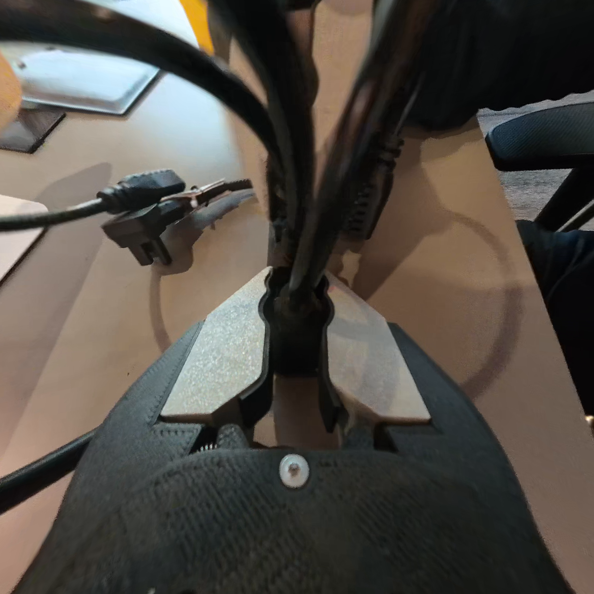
Input: How far is the spot at pixel x=293, y=68 from me, looking through this camera? Reply in plain English.
Output: The spot at pixel x=293, y=68 appears at a camera distance of 1.8 inches.
Input: Looking at this photo, what's the depth of the spot at pixel x=170, y=246? Reply in plain English.
Output: The depth of the spot at pixel x=170, y=246 is 8.3 inches.
Input: farther from camera: the spot at pixel x=389, y=325 or the spot at pixel x=270, y=187? Reply in plain English.
Output: Of the spot at pixel x=389, y=325 and the spot at pixel x=270, y=187, the one farther from the camera is the spot at pixel x=270, y=187.
